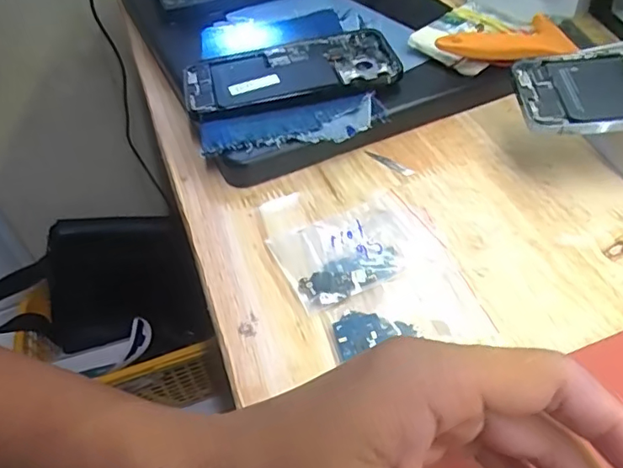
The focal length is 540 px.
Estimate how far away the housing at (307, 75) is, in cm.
41.1
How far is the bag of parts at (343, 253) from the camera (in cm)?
31.9
